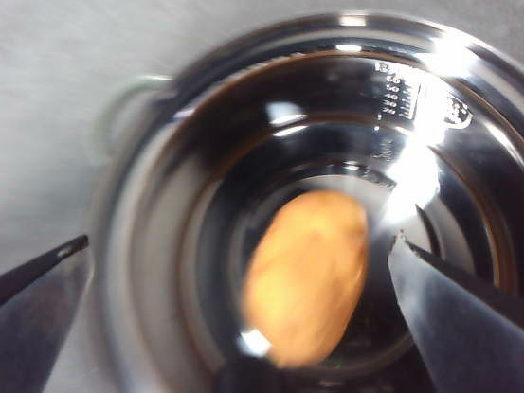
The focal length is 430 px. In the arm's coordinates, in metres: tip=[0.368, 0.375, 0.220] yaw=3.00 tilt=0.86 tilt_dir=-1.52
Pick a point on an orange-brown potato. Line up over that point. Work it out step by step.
Orange-brown potato: at (303, 284)
Going straight down, the gripper lands at: (279, 298)
Gap right in the picture ≈ 0.012 m
Gap up in the picture ≈ 0.007 m
Picture right, in the arm's axes = (cos(yaw), sin(yaw)) = (cos(3.00), sin(3.00)) = (-0.990, 0.141)
Picture up, in the arm's axes = (-sin(yaw), cos(yaw)) = (-0.141, -0.990)
Move = gap right · picture right + gap up · picture up = 0.012 · (-0.990, 0.141) + 0.007 · (-0.141, -0.990) = (-0.013, -0.005) m
Target = tip + move = (0.368, 0.375) + (-0.013, -0.005) = (0.355, 0.370) m
Distance to move = √((-0.013)² + (-0.005)²) = 0.014 m
Lined up to begin with (within 0.02 m)? 0.014 < 0.02, so yes
